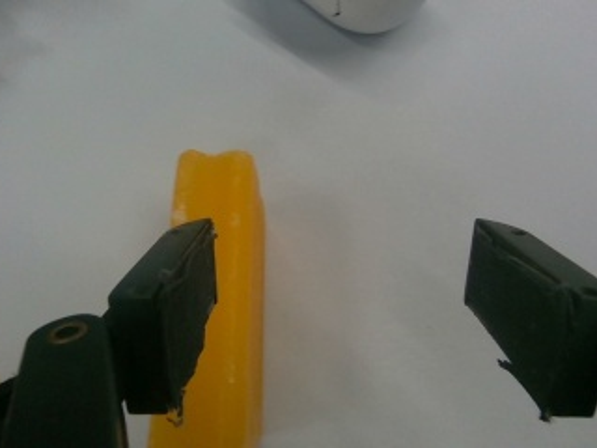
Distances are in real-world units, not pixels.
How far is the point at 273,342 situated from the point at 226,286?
7.0 cm

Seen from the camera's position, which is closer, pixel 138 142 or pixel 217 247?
pixel 217 247

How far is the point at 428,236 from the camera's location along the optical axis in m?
0.211

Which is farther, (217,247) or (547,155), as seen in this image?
(547,155)

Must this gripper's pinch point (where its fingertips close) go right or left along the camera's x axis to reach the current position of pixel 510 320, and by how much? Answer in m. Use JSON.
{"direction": "right", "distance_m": 0.031}

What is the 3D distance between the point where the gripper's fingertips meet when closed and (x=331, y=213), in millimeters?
106

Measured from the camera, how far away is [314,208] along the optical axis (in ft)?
0.718

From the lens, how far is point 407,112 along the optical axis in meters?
0.239

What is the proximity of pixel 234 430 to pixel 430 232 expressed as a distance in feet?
0.457

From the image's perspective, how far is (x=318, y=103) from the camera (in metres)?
0.244

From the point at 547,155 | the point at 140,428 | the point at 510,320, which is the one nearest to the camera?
the point at 510,320

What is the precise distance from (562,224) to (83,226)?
10.08 inches

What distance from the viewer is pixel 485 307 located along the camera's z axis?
0.089 metres

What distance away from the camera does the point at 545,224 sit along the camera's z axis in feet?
0.694

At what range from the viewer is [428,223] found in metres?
0.214

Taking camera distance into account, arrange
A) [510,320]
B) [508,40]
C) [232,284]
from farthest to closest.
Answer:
[508,40]
[232,284]
[510,320]

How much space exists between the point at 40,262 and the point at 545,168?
0.913ft

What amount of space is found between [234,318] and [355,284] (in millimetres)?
87

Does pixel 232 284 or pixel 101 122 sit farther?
pixel 101 122

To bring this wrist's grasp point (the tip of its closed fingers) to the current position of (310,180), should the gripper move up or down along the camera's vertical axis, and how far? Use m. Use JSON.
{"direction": "up", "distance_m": 0.031}

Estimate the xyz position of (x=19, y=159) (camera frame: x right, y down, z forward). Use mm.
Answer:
(-161, -37, 236)

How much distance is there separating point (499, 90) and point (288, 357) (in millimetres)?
200

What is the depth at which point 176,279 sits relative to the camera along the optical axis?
75 mm

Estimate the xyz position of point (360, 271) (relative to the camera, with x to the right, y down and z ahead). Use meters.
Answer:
(0.032, 0.024, 0.206)

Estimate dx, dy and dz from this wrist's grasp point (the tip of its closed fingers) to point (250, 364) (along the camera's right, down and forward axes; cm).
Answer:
(-2.7, 4.1, 2.5)

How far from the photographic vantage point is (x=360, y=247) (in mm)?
210

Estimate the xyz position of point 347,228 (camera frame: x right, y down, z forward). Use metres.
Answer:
(0.026, 0.002, 0.214)
